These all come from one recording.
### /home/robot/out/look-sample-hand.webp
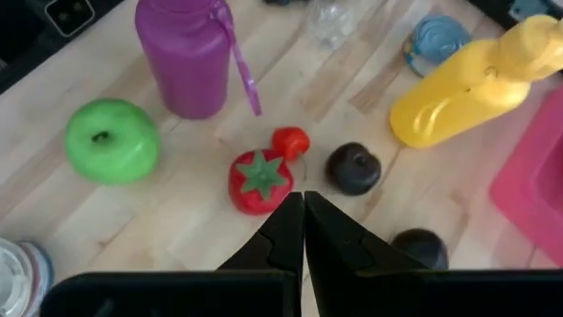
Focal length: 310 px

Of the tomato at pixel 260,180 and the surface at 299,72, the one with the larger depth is the surface at 299,72.
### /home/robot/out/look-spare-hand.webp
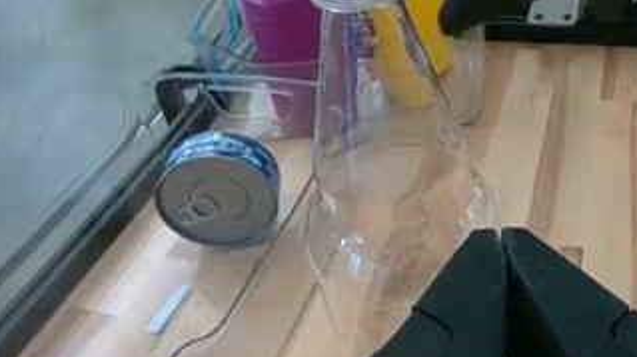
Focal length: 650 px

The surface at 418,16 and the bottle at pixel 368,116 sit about 382 millimeters from each other.
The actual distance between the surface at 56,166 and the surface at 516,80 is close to 1903 millimeters.
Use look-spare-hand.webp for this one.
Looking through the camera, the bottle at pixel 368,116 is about 222 millimeters away.
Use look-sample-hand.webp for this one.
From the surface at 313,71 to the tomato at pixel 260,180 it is 182 millimeters.
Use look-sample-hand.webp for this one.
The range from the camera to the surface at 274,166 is 290 millimeters.
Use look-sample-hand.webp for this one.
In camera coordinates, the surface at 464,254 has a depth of 371 millimeters.
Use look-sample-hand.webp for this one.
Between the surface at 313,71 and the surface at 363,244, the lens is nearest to the surface at 363,244.
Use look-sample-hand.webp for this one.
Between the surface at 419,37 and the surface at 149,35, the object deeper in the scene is the surface at 419,37.
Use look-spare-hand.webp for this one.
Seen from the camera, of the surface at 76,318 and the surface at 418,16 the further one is the surface at 418,16.
